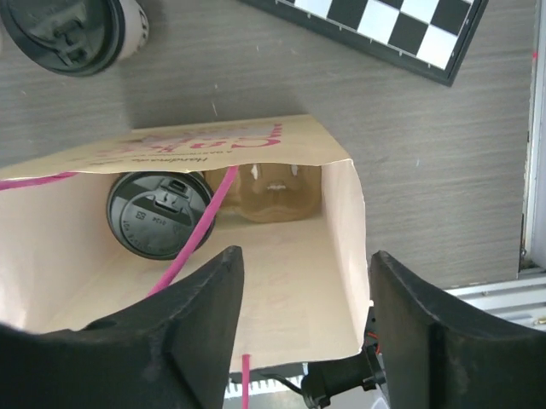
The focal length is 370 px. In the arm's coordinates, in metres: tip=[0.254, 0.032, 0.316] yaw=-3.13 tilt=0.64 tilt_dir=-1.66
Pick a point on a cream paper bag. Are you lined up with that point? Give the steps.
Cream paper bag: at (48, 272)
Spot straight below the gripper: (291, 163)
Error right in the image ≈ -0.174 m
Error up in the image ≈ -0.049 m
Image right, in the arm's axes = (cos(yaw), sin(yaw)) = (cos(-3.13), sin(-3.13)) = (-1.000, -0.012)
Image up, in the arm's axes = (-sin(yaw), cos(yaw)) = (0.012, -1.000)
Move = error right · image right + error up · image up = -0.174 · (-1.000, -0.012) + (-0.049) · (0.012, -1.000) = (0.173, 0.051) m
New position = tip + move = (0.254, 0.032) + (0.173, 0.051) = (0.427, 0.083) m
Distance to move = √(0.173² + 0.051²) = 0.180 m
Lined up (within 0.02 m)? 0.180 ≥ 0.02, so no
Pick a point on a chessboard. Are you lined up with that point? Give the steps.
Chessboard: at (415, 33)
Spot straight below the gripper: (291, 163)
Error right in the image ≈ 0.136 m
Error up in the image ≈ 0.143 m
Image right, in the arm's axes = (cos(yaw), sin(yaw)) = (cos(-3.13), sin(-3.13)) = (-1.000, -0.012)
Image up, in the arm's axes = (-sin(yaw), cos(yaw)) = (0.012, -1.000)
Move = error right · image right + error up · image up = 0.136 · (-1.000, -0.012) + 0.143 · (0.012, -1.000) = (-0.134, -0.145) m
New position = tip + move = (0.254, 0.032) + (-0.134, -0.145) = (0.120, -0.113) m
Distance to move = √((-0.134)² + (-0.145)²) = 0.197 m
Lined up (within 0.02 m)? 0.197 ≥ 0.02, so no
